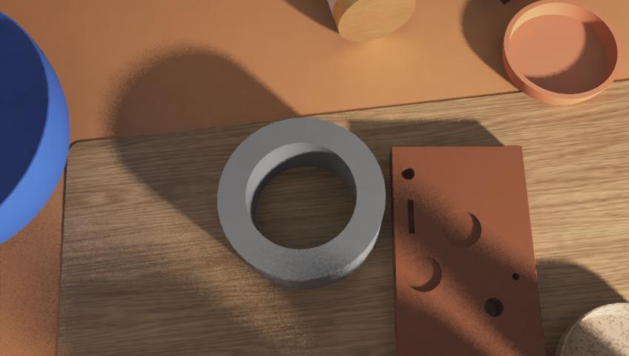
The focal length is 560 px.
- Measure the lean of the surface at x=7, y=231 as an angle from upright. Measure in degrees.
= 14
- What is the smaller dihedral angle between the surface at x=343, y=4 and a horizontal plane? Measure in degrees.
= 54
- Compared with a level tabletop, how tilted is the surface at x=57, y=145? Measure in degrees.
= 82
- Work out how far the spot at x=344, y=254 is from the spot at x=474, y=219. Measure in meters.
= 0.10
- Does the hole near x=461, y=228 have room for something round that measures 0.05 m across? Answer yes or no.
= No
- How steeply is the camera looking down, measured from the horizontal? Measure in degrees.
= 71
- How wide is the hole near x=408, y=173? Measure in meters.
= 0.01
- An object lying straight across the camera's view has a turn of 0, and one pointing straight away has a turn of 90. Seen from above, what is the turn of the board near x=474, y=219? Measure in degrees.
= 89
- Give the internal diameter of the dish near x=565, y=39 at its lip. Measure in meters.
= 0.08
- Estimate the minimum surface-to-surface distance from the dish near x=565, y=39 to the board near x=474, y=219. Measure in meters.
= 0.05
